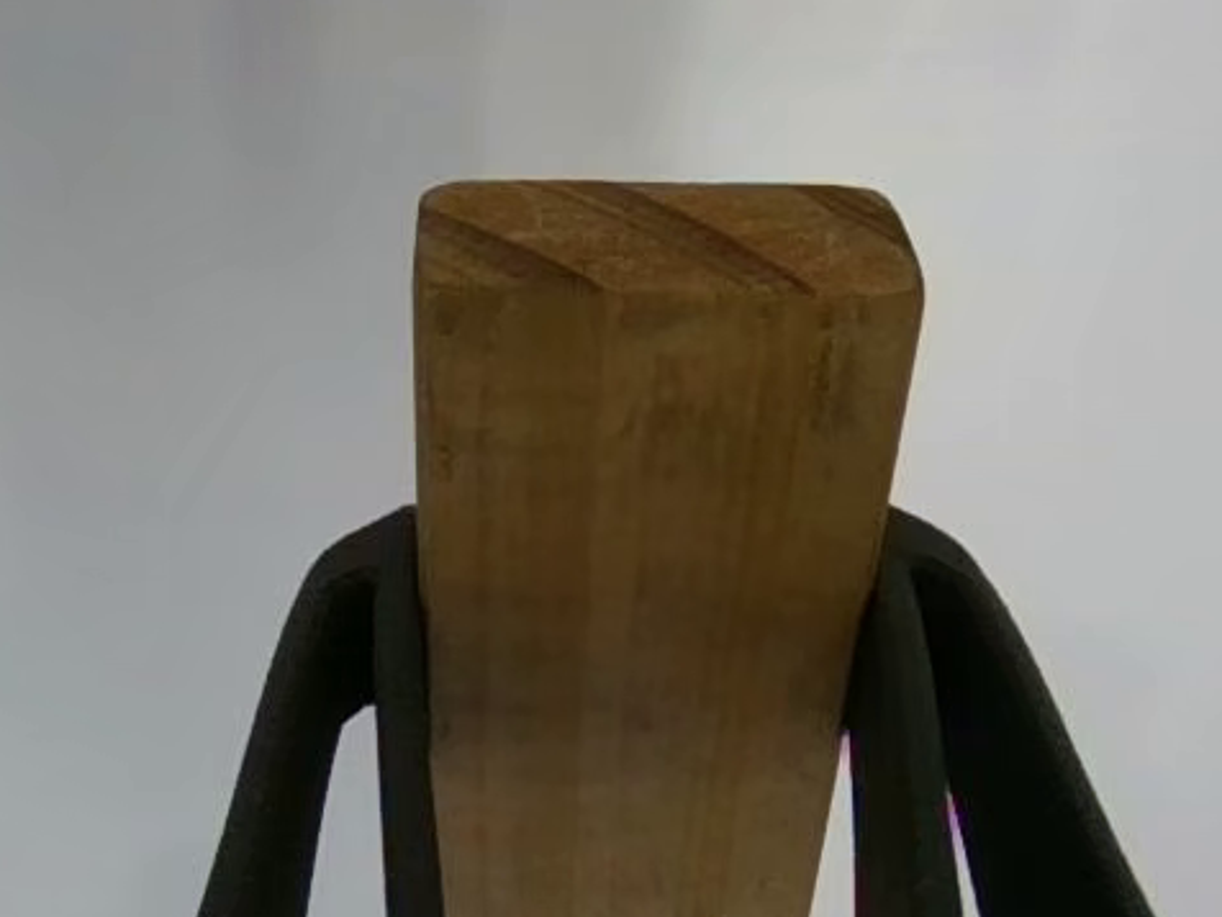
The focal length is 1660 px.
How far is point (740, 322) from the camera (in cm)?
11.2
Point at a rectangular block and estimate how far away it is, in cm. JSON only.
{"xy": [658, 322], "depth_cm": 11.2}
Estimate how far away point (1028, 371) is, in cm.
28.6
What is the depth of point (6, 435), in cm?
28.3
